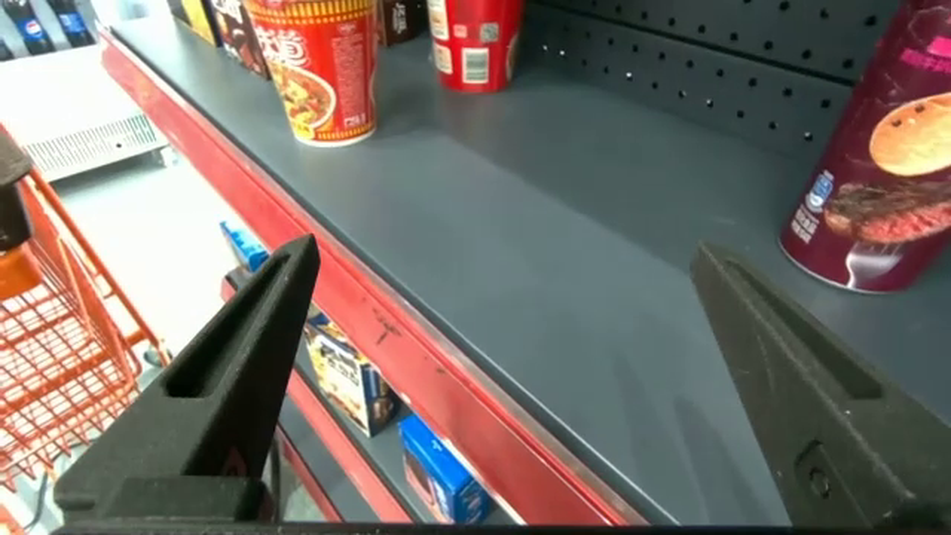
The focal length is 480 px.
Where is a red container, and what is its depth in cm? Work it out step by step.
Position in the image: (473, 24)
Opposite edges: (434, 46), (516, 46)
Apparent span = 516 - 434 = 82 px
Real span: about 7.2 cm
Depth = focal length * real span / apparent span = 480 * 7.2 / 82 = 42.1 cm
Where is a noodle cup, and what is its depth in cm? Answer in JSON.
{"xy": [315, 31], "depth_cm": 30.0}
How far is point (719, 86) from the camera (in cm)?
37.9
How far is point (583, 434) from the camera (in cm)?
21.1
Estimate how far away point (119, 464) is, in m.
0.064
